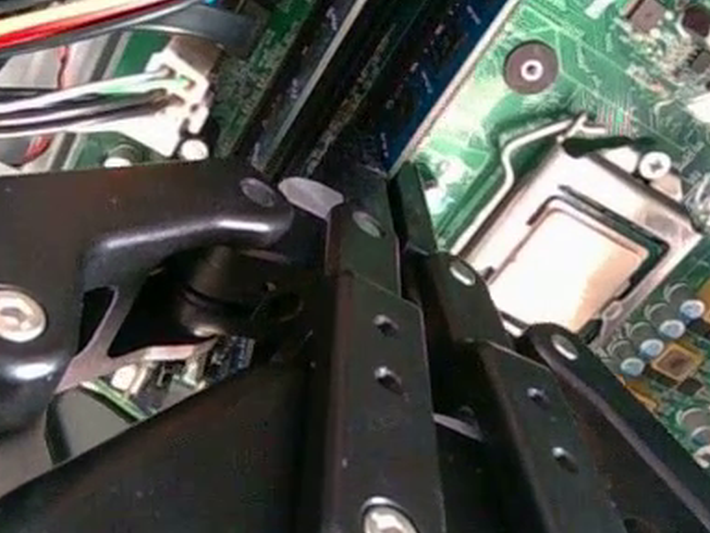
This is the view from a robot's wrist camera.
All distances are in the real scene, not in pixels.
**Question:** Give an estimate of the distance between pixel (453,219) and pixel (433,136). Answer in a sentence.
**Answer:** In the real scene, pixel (453,219) and pixel (433,136) are separated by 0.023 m, point to point.

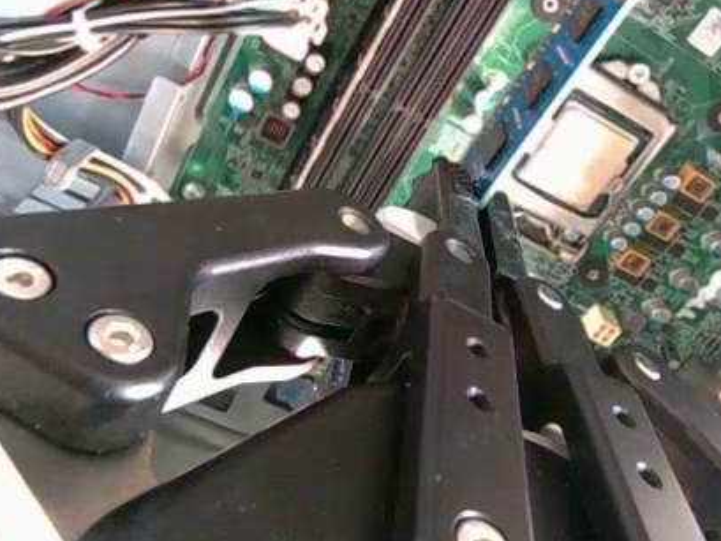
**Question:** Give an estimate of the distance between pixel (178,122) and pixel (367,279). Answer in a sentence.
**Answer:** In the real scene, pixel (178,122) and pixel (367,279) are separated by 0.163 m, point to point.

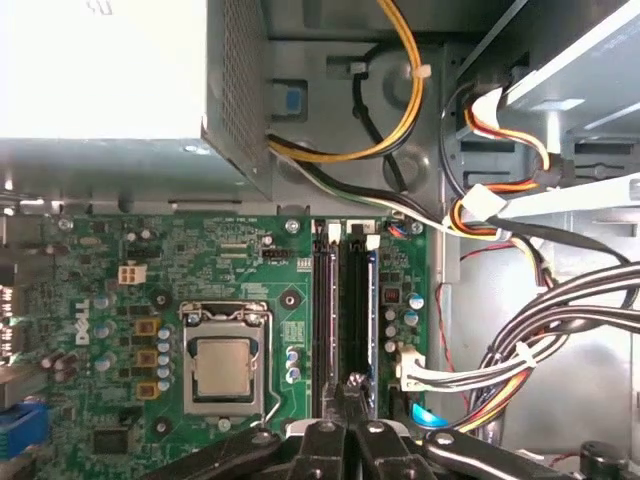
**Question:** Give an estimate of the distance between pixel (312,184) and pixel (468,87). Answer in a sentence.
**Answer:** In the real scene, pixel (312,184) and pixel (468,87) are separated by 0.102 m, point to point.

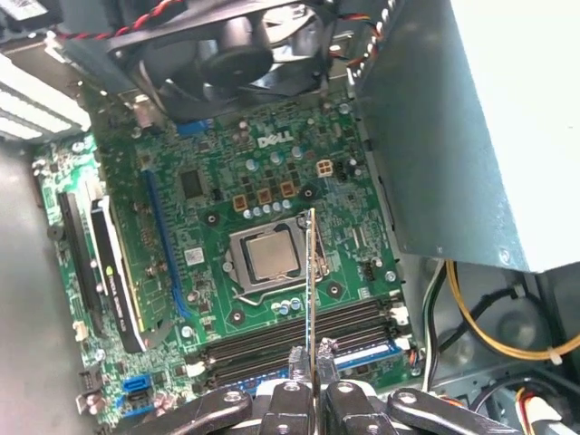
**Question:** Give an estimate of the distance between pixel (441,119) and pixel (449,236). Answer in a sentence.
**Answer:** In the real scene, pixel (441,119) and pixel (449,236) are separated by 0.062 m, point to point.

